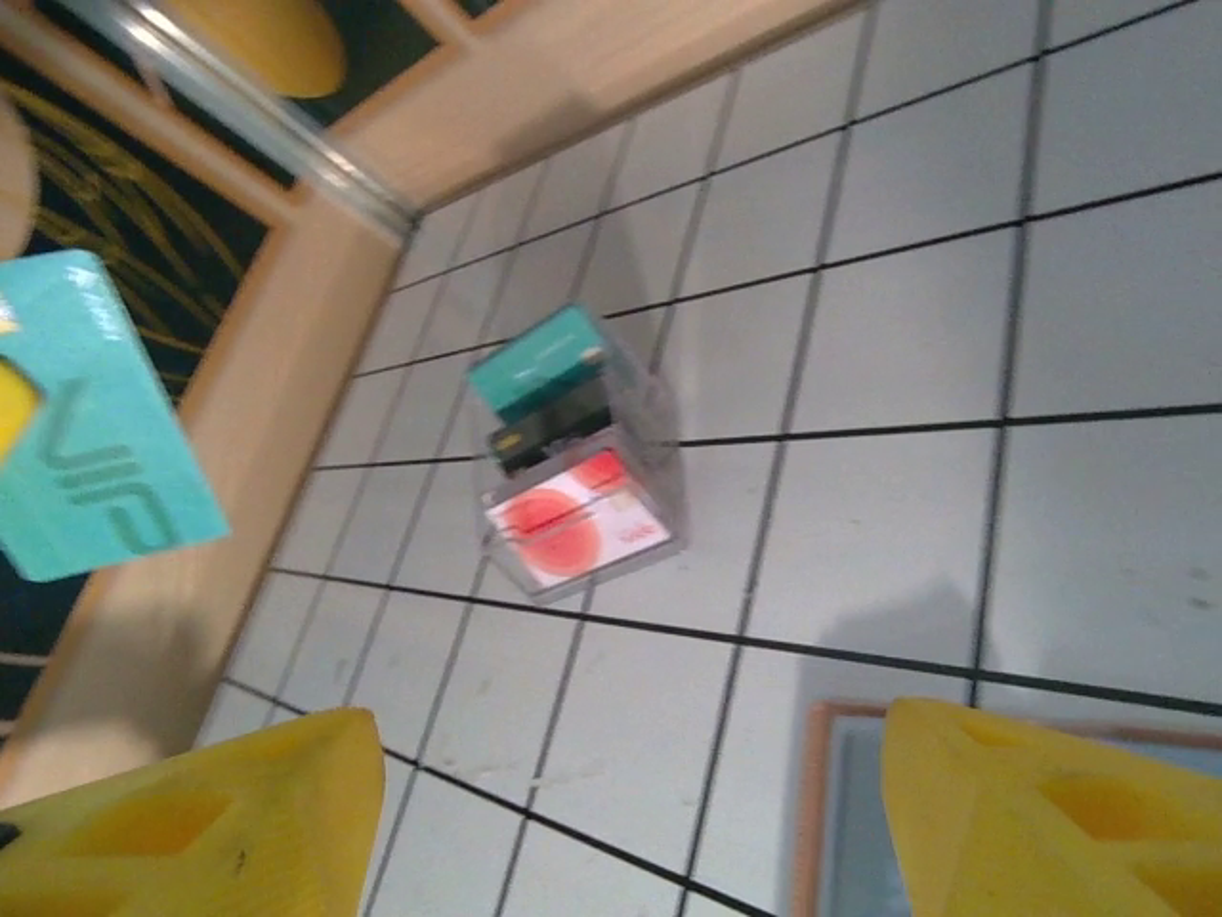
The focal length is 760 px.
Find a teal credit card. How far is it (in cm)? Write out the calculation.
Position in the image: (104, 486)
Edge pixels: (42, 254), (121, 563)
Apparent size = sqrt((121 - 42)^2 + (563 - 254)^2) = 319 px
Physical size: about 8.1 cm
Depth = focal length * physical size / apparent size = 760 * 8.1 / 319 = 19.3 cm
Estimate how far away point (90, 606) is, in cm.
65.2
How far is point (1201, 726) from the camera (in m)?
0.219
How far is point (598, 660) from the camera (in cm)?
38.3
